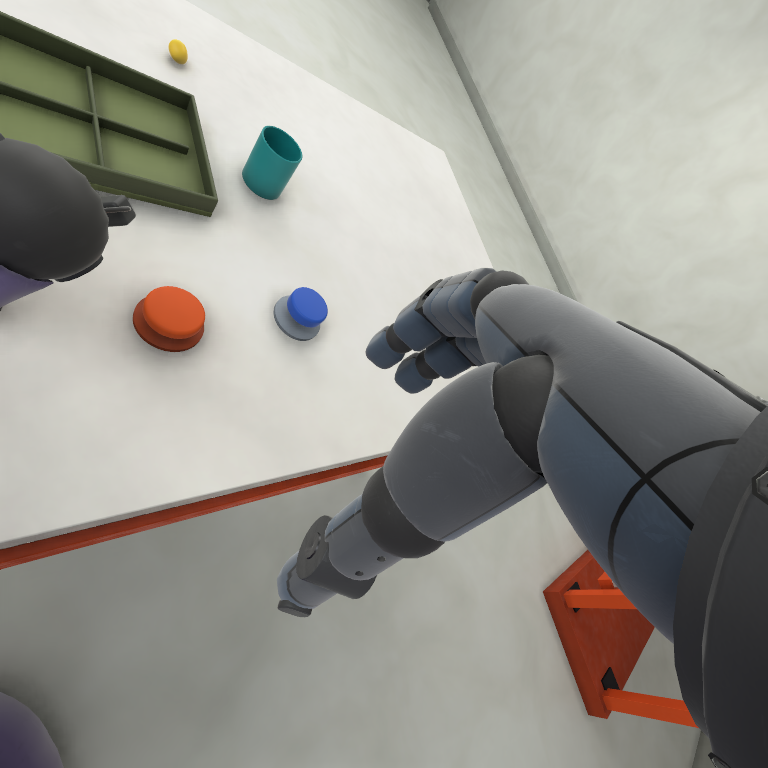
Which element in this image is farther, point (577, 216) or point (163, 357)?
point (577, 216)

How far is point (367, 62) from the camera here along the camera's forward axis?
10.107 feet

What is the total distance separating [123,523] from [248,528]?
839mm

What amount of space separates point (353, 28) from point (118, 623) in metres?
4.169

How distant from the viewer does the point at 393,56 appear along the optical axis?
3.497m

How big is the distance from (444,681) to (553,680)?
706 mm

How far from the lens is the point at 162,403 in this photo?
0.428 m

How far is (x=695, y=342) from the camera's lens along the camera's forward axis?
10.613 ft

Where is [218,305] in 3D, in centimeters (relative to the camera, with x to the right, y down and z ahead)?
(-22.3, -10.6, 51.8)

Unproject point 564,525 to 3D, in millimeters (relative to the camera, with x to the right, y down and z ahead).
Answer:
(1081, 847, 2307)

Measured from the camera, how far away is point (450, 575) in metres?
1.608

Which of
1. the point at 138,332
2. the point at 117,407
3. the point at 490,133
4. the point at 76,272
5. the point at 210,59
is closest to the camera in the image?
the point at 76,272

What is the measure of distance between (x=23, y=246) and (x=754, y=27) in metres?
4.780

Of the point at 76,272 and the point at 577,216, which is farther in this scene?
the point at 577,216

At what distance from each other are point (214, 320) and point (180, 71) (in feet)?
1.543

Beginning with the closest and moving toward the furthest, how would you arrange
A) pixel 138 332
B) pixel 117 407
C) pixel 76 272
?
pixel 76 272
pixel 117 407
pixel 138 332

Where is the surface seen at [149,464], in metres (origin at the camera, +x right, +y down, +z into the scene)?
(-0.242, 0.083, 0.398)

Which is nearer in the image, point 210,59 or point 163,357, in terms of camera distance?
point 163,357

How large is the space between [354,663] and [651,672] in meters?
2.161

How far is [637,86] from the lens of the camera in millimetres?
3443

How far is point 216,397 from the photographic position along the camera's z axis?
0.469m

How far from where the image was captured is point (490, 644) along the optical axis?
1.602 meters

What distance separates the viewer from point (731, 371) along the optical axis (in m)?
3.080
